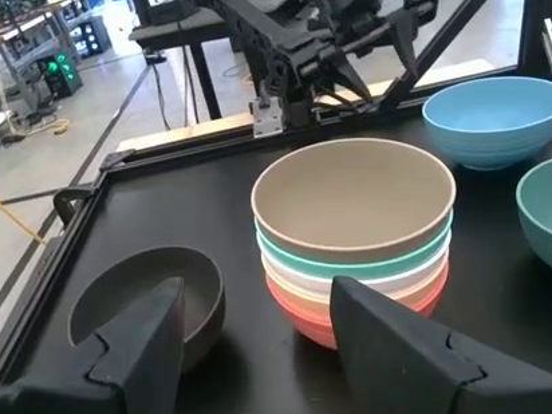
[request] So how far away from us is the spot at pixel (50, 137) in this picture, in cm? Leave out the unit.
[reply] 379.0
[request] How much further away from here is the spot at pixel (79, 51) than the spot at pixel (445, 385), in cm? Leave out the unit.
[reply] 532.6
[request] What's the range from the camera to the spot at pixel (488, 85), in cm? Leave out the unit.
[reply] 61.0
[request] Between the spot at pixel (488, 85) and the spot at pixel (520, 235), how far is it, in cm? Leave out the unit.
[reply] 23.5
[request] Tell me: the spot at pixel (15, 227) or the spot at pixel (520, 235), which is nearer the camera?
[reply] spot at pixel (520, 235)
